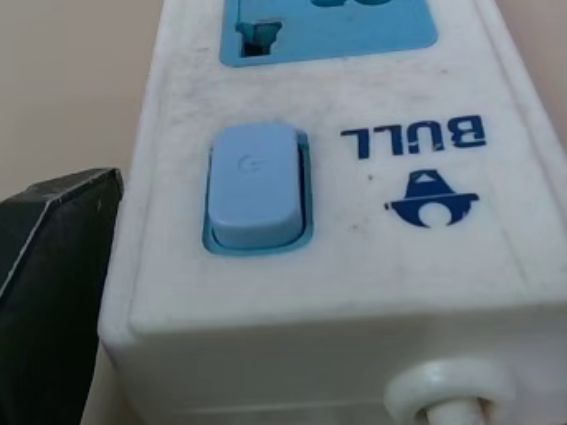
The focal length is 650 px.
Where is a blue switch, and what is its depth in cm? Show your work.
Position in the image: (253, 184)
Opposite edges: (209, 185), (300, 185)
Size in pixels = 300 - 209 = 91 px
Actual size ≈ 1.0 cm
Depth = focal length * actual size / size in pixels = 650 * 1.0 / 91 = 7.1 cm
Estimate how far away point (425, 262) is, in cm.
6.9
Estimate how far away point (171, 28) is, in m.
0.107
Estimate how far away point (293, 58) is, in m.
0.095
